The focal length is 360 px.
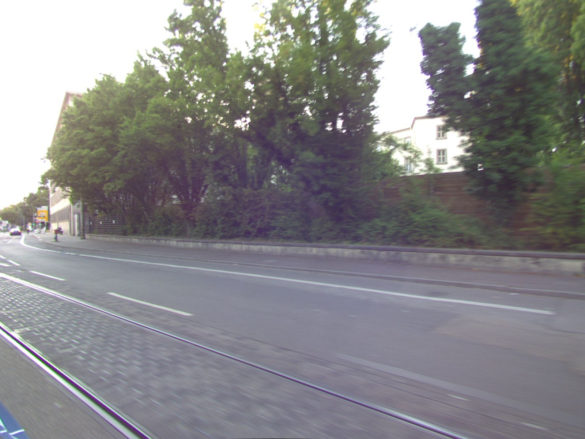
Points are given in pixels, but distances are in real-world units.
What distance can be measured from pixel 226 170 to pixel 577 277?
13.6 meters

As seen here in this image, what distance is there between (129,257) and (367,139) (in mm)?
14356

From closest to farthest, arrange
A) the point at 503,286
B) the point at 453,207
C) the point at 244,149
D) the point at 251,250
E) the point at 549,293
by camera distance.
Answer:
the point at 549,293
the point at 503,286
the point at 453,207
the point at 251,250
the point at 244,149

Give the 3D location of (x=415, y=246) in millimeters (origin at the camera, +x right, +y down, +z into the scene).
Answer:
(4133, 878, 12501)

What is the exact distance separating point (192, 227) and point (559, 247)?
19.0 meters

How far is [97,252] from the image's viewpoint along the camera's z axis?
23941 mm

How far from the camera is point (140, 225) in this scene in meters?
30.0

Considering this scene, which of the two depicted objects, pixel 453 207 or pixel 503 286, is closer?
pixel 503 286

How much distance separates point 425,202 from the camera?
12.2m

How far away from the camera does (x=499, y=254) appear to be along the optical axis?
33.5 ft

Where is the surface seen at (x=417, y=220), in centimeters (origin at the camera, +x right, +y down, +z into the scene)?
(399, 3, 1184)

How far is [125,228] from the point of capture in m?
32.1

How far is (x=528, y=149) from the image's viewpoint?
1054 cm

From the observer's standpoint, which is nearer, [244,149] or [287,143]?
[287,143]

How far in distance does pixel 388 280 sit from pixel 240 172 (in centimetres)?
1138

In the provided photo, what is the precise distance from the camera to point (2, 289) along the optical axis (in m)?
8.60

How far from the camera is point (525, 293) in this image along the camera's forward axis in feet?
26.3

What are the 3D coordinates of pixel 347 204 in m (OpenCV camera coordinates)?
(2.29, -0.61, 15.50)

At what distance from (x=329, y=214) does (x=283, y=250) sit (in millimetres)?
2430

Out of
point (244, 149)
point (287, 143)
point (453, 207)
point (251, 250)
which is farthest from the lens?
point (244, 149)

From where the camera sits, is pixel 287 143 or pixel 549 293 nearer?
pixel 549 293

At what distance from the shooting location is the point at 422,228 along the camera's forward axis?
12.2 metres

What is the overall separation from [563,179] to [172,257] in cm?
1574
